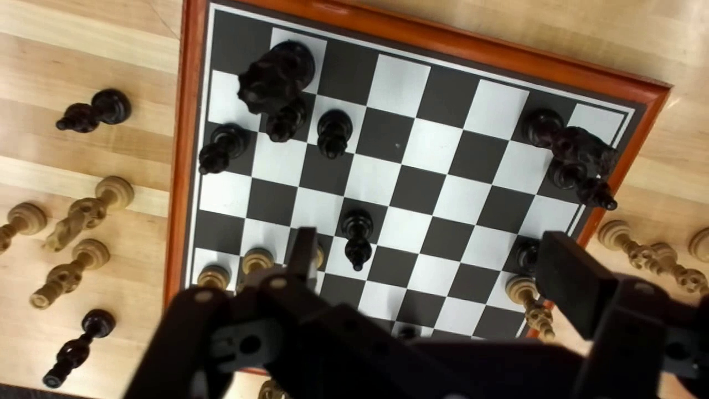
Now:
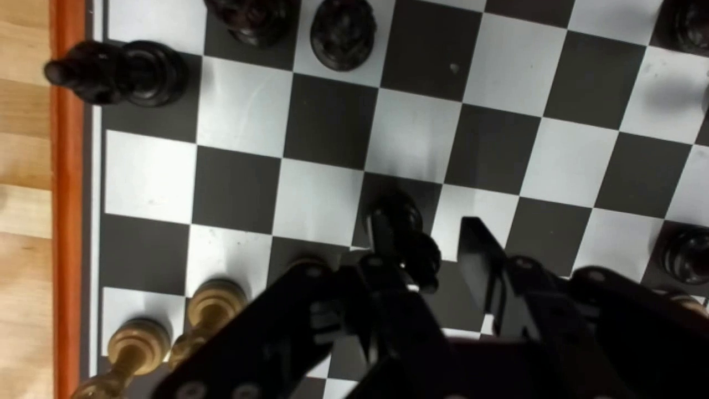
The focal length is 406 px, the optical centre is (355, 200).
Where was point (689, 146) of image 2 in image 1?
[533, 195]
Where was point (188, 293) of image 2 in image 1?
[241, 254]
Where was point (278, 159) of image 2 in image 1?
[296, 187]
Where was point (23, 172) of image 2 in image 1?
[151, 180]
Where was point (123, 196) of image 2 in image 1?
[210, 201]
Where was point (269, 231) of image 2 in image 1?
[288, 225]
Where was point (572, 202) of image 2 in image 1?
[463, 221]
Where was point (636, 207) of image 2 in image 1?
[501, 226]
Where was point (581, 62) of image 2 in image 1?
[470, 147]
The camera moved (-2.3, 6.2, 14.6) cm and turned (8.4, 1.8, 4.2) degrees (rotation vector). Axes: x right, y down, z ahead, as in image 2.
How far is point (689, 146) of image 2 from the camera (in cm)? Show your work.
Match in image 1: (533, 195)
Lens distortion: small
With the camera's turn undone = (533, 195) rotated by (-8.4, -1.8, -4.2) degrees = (520, 242)
Shift in x = 520 − 689 = -169 px
Pixels from centre = 520 − 355 = 165 px
Depth = (focal length × move right − pixels from centre × move ahead) ÷ shift = (406 × (-2.3) − 165 × 14.6) ÷ (-169) = (-933.8 − 2409) ÷ (-169) = -3342.8 ÷ (-169) = 19.8 cm
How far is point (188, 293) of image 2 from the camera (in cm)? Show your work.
Match in image 1: (241, 254)
Lens distortion: small
With the camera's turn undone = (241, 254) rotated by (-8.4, -1.8, -4.2) degrees = (230, 326)
Shift in x = 230 − 188 = 42 px
Pixels from centre = 230 − 355 = -125 px
Depth = (focal length × move right − pixels from centre × move ahead) ÷ shift = (406 × (-2.3) − (-125) × 14.6) ÷ 42 = (-933.8 − (-1825)) ÷ 42 = 891.2 ÷ 42 = 21.2 cm
